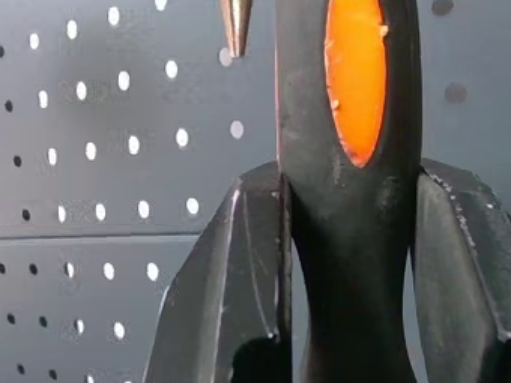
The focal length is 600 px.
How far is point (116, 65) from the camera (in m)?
0.221
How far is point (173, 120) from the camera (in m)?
0.210
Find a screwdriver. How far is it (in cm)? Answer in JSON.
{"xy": [347, 21], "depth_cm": 8.6}
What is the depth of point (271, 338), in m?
0.063
